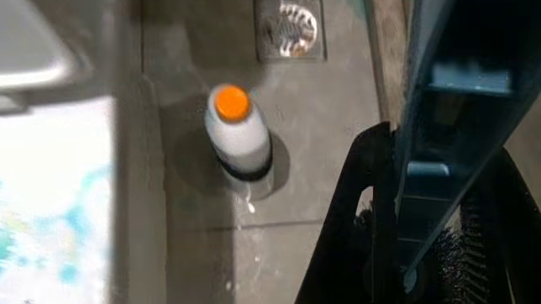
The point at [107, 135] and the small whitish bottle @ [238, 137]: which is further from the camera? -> small whitish bottle @ [238, 137]
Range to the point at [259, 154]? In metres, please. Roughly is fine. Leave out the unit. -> 0.57
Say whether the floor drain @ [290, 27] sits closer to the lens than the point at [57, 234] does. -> no
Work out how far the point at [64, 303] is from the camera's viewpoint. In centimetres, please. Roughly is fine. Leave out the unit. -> 32
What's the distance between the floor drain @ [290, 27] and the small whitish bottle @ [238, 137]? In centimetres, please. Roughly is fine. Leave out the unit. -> 31
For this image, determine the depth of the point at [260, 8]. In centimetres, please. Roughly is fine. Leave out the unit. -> 78
